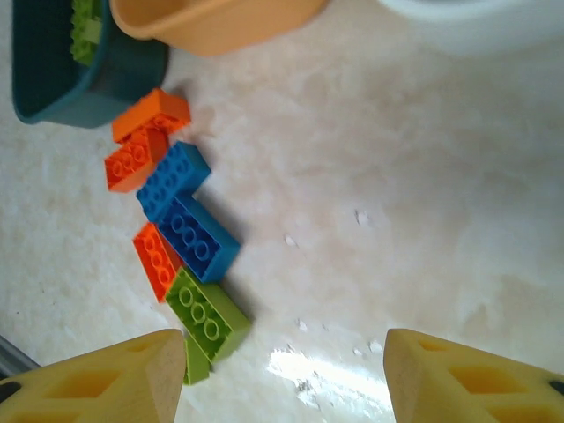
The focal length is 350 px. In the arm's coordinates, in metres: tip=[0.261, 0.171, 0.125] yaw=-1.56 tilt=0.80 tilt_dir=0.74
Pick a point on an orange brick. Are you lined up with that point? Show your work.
Orange brick: pixel (161, 110)
Spot straight below the gripper: (401, 299)
Error right in the picture: about -0.165 m
Error up in the picture: about 0.134 m
Picture right, in the arm's axes = (cos(yaw), sin(yaw)) = (cos(-1.56), sin(-1.56)) = (0.011, -1.000)
Picture up, in the arm's axes = (-sin(yaw), cos(yaw)) = (1.000, 0.011)
Move = error right * picture right + error up * picture up = -0.165 * (0.011, -1.000) + 0.134 * (1.000, 0.011) = (0.132, 0.166) m
New position = tip + move = (0.261, 0.171) + (0.132, 0.166) = (0.393, 0.337) m
Length of the move = sqrt(0.132^2 + 0.166^2) = 0.212 m
Lined up (within 0.02 m)? 0.212 >= 0.02, so no
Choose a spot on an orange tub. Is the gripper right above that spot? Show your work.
Orange tub: pixel (200, 26)
Spot straight below the gripper: (401, 299)
Error right in the picture: about -0.101 m
Error up in the picture: about 0.166 m
Picture right, in the arm's axes = (cos(yaw), sin(yaw)) = (cos(-1.56), sin(-1.56)) = (0.011, -1.000)
Picture up, in the arm's axes = (-sin(yaw), cos(yaw)) = (1.000, 0.011)
Move = error right * picture right + error up * picture up = -0.101 * (0.011, -1.000) + 0.166 * (1.000, 0.011) = (0.165, 0.103) m
New position = tip + move = (0.261, 0.171) + (0.165, 0.103) = (0.426, 0.274) m
Length of the move = sqrt(0.165^2 + 0.103^2) = 0.195 m
Lined up (within 0.02 m)? 0.195 >= 0.02, so no
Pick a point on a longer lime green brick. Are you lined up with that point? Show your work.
Longer lime green brick: pixel (214, 322)
Spot straight below the gripper: (401, 299)
Error right in the picture: about -0.117 m
Error up in the picture: about -0.021 m
Picture right, in the arm's axes = (cos(yaw), sin(yaw)) = (cos(-1.56), sin(-1.56)) = (0.011, -1.000)
Picture up, in the arm's axes = (-sin(yaw), cos(yaw)) = (1.000, 0.011)
Move = error right * picture right + error up * picture up = -0.117 * (0.011, -1.000) + (-0.021) * (1.000, 0.011) = (-0.022, 0.117) m
New position = tip + move = (0.261, 0.171) + (-0.022, 0.117) = (0.239, 0.288) m
Length of the move = sqrt((-0.022)^2 + 0.117^2) = 0.119 m
Lined up (within 0.02 m)? 0.119 >= 0.02, so no
